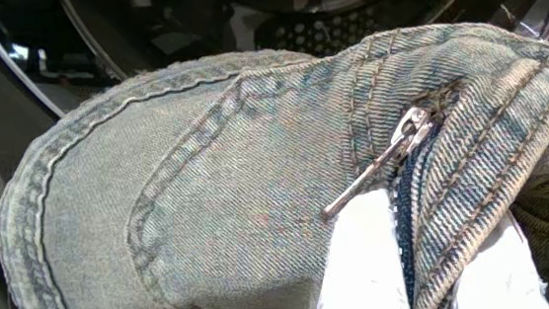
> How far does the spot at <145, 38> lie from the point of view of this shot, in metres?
About 0.486 m from the camera.
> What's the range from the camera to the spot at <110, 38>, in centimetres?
That's 47.5 cm.
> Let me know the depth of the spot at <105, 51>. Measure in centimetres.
It's about 47.8 cm away.
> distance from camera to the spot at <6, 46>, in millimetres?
469 mm.
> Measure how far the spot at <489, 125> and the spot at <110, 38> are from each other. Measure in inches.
15.7 in
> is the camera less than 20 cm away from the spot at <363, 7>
no
